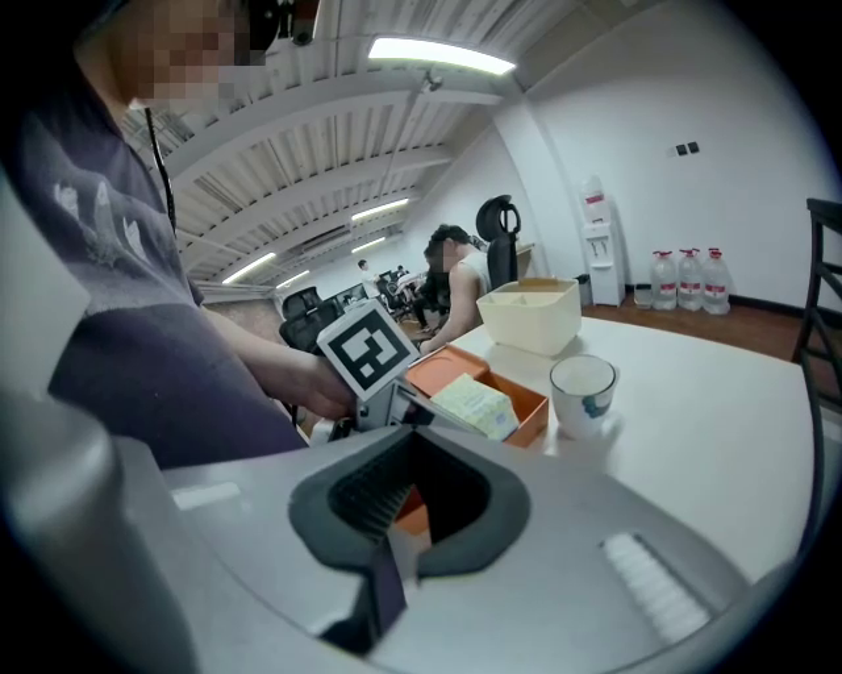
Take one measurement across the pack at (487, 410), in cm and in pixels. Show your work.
Physical size ≈ 10.1 cm
Edges: (445, 387), (517, 427)
Size in the image = √((517 − 445)² + (427 − 387)²) = 82 px
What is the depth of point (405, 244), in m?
5.00
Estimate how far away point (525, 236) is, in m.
2.63
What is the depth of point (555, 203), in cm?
189.3
